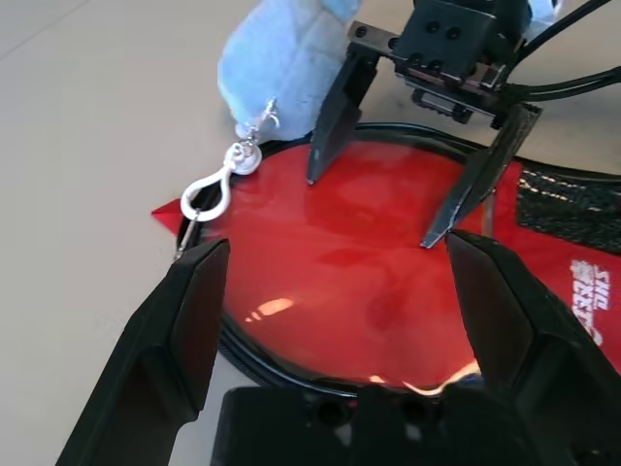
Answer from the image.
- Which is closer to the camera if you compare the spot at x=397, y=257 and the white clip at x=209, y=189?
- I'd say the spot at x=397, y=257.
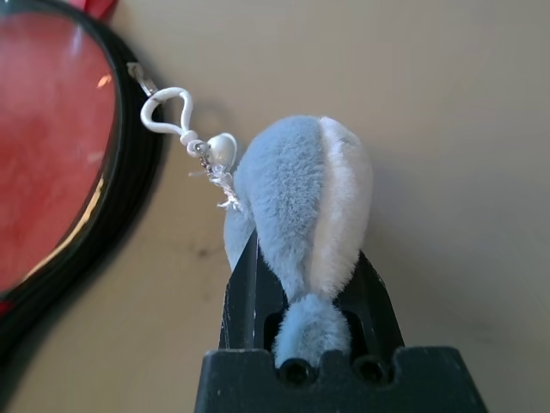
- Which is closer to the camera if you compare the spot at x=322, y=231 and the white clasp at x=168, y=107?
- I'd say the spot at x=322, y=231.
